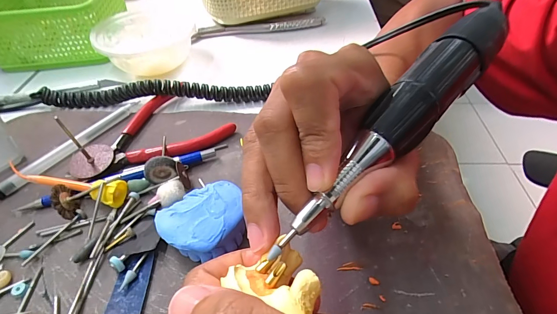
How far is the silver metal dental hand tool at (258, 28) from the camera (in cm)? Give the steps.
Edges: (192, 35), (325, 20)
Physical size parallel to the image plane ~ 17.3 cm
Apparent size = sqrt((325 - 192)**2 + (35 - 20)**2) = 134 px
Focal length ~ 320 px
Distance from the camera = focal length * physical size / apparent size = 320 * 17.3 / 134 = 41.3 cm
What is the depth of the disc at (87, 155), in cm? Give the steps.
Edges: (54, 119), (114, 154)
Physical size parallel to the image plane ~ 4.9 cm
Apparent size = sqrt((114 - 54)**2 + (154 - 119)**2) = 69 px
Distance from the camera = focal length * physical size / apparent size = 320 * 4.9 / 69 = 22.7 cm
